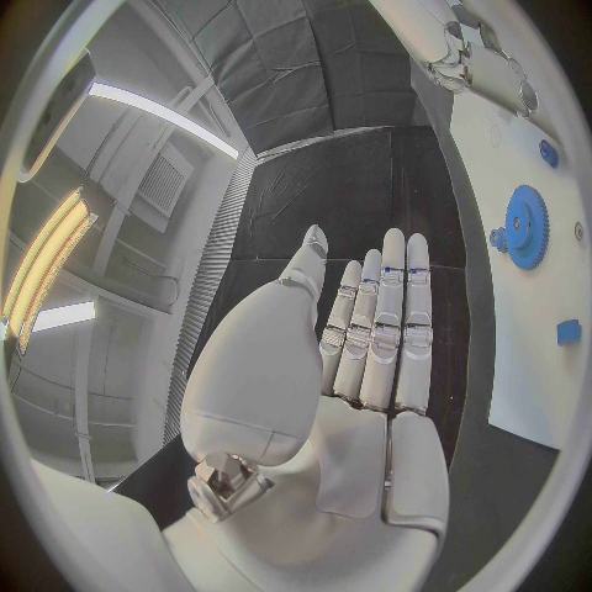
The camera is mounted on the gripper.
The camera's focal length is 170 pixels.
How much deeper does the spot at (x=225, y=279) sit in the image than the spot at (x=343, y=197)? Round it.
0.28m

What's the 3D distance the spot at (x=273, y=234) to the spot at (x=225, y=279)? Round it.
0.42m

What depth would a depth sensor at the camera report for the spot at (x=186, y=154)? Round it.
1.54m

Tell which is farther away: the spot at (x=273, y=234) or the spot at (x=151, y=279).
the spot at (x=151, y=279)

